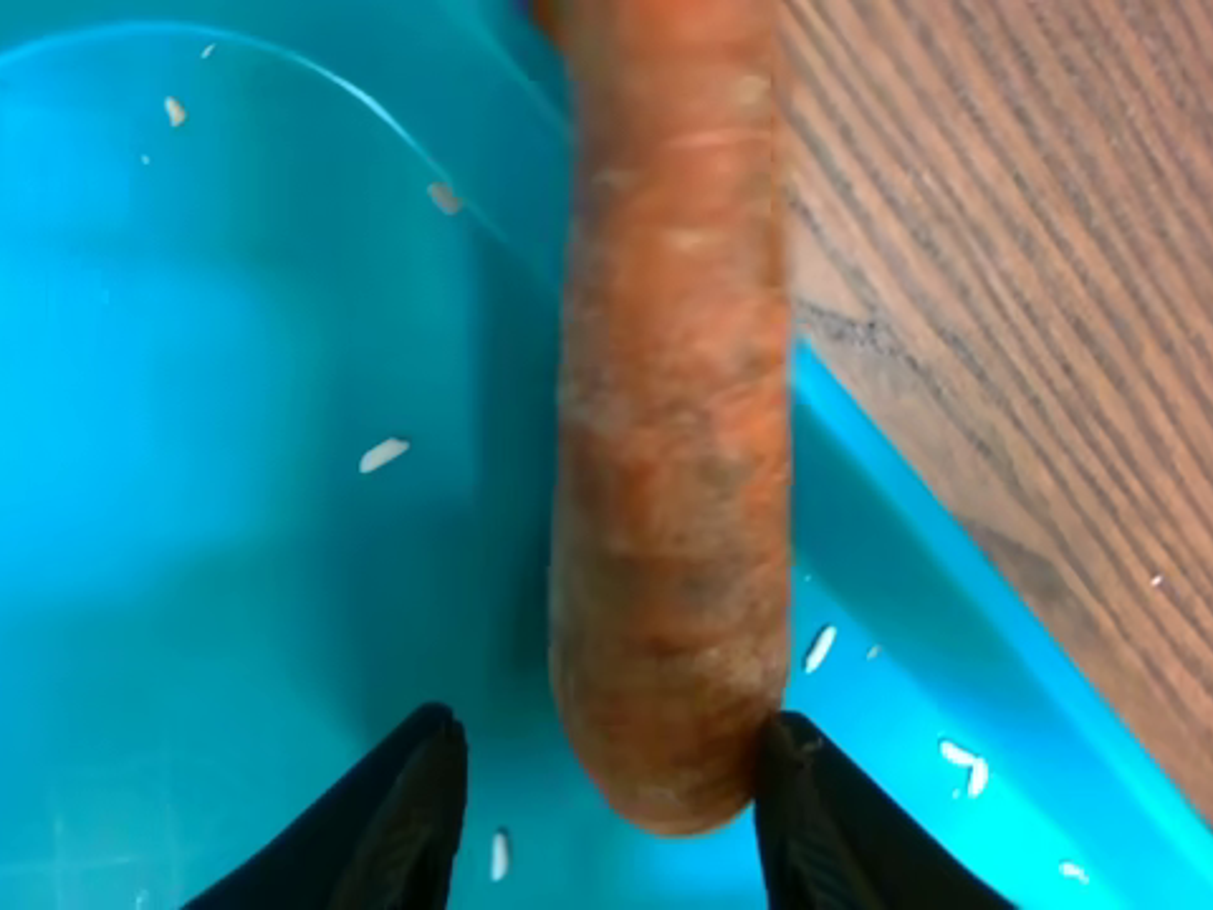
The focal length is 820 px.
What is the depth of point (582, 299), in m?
0.08
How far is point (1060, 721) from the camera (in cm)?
11.8
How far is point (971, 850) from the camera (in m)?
0.13
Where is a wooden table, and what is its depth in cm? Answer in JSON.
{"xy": [1065, 380], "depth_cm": 12.3}
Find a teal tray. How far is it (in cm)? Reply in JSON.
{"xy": [102, 456], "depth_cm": 9.5}
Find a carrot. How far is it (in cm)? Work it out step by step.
Location: (670, 380)
Edges: (560, 419), (790, 413)
Size in the image = √((790 − 560)² + (419 − 413)²) = 230 px
Real size ≈ 2.4 cm
Depth = focal length × real size / size in the image = 820 × 2.4 / 230 = 8.6 cm
